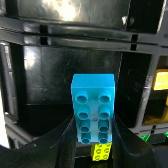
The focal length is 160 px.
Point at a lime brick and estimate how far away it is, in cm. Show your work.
Pixel: (102, 151)
Edge pixels: (90, 152), (110, 151)
Span in pixels = √((110 - 90)² + (152 - 151)²) = 20 px
Physical span ≈ 3.5 cm
Depth = focal length × physical span / span in pixels = 160 × 3.5 / 20 = 28.0 cm
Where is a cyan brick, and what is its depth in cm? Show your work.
Pixel: (93, 107)
Edge pixels: (73, 109), (113, 109)
Span in pixels = 113 - 73 = 40 px
Physical span ≈ 3.2 cm
Depth = focal length × physical span / span in pixels = 160 × 3.2 / 40 = 12.8 cm
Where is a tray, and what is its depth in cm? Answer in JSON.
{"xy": [53, 75], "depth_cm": 22.8}
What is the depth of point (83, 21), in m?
0.203
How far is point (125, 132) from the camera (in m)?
0.097
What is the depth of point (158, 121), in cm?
23.9
